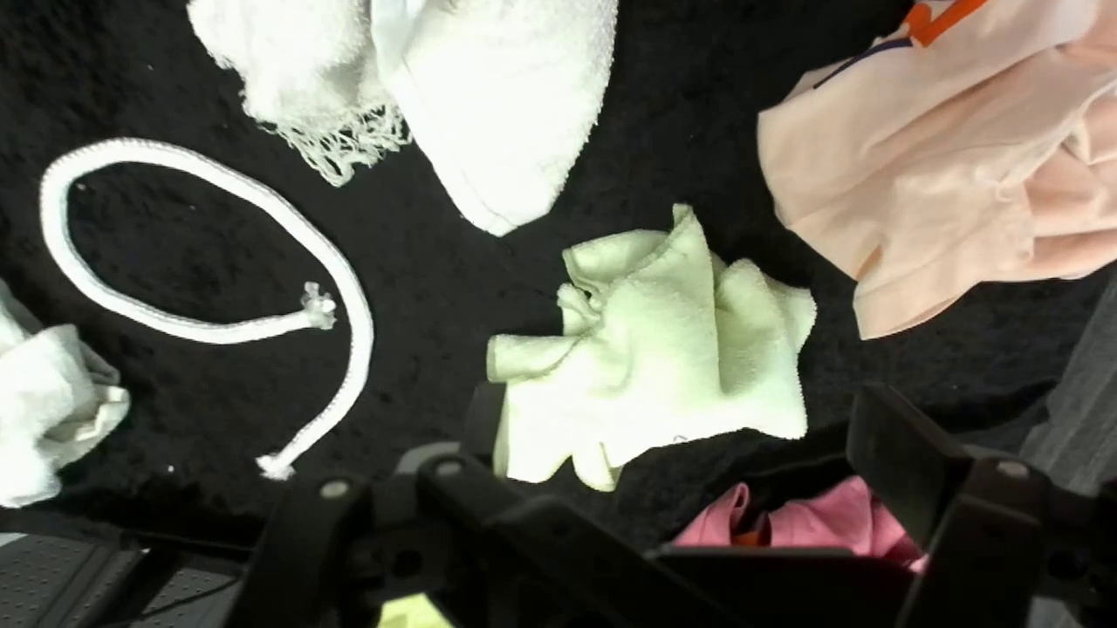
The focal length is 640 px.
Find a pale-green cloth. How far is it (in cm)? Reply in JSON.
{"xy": [663, 349], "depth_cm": 32.9}
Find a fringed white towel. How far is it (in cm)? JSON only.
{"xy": [524, 113], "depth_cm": 31.8}
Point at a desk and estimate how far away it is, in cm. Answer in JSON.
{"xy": [428, 289], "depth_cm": 41.8}
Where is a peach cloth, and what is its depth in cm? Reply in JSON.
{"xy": [951, 192], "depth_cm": 27.1}
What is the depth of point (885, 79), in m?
0.280
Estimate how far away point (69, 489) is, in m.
0.533
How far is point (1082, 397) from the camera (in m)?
0.389
